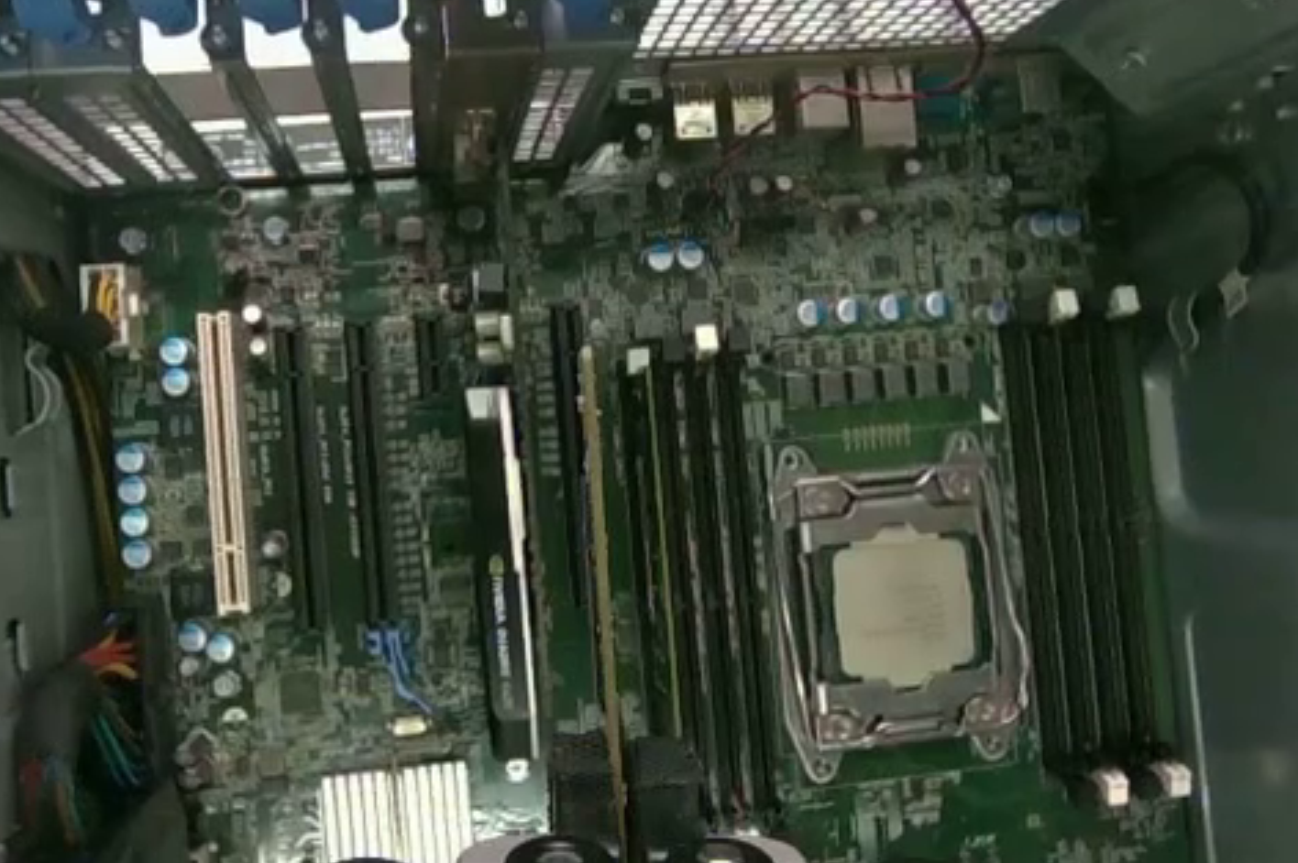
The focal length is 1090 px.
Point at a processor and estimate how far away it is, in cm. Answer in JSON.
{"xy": [903, 608], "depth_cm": 33.1}
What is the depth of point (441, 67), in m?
0.228
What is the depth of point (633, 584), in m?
0.330
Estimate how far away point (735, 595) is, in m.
0.332
